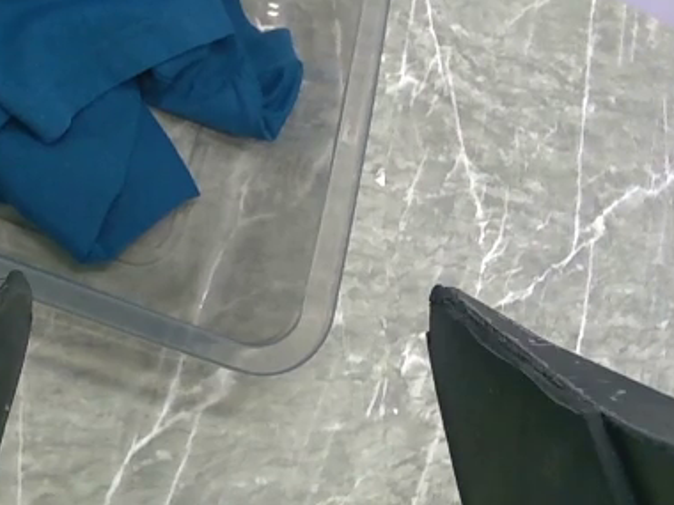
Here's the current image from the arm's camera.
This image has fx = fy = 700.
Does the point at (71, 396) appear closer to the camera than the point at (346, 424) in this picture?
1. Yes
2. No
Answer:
1
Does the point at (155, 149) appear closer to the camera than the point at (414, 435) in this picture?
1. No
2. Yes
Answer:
2
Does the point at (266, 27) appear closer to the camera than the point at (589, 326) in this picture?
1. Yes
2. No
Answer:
1
